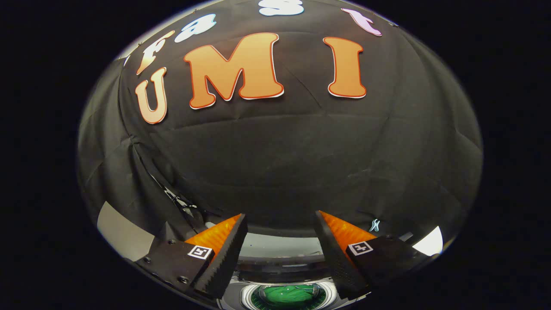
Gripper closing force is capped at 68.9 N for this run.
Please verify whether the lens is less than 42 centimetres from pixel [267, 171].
no
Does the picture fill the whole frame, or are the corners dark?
The corners are black because the fisheye view only covers a rounded area in the middle.
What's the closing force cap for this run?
The closing force is capped at 68.9 N.
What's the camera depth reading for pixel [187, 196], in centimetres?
100.5
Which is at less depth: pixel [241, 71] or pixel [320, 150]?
pixel [241, 71]
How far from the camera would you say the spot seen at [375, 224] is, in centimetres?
88.2
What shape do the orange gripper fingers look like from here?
Pointed, tapering wedges
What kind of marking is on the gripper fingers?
Black and white square fiducial tags
